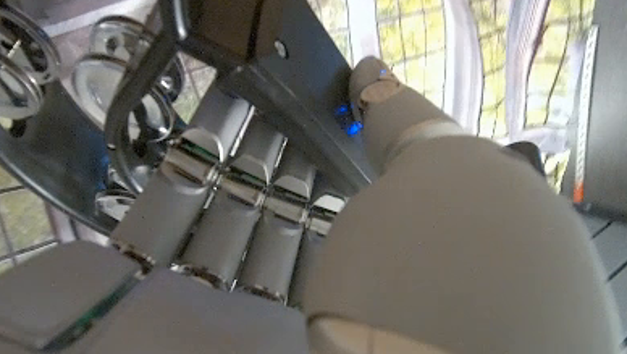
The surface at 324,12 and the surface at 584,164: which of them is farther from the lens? surface at 584,164
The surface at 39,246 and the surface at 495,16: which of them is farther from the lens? surface at 495,16
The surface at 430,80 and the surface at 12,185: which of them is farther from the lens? surface at 430,80
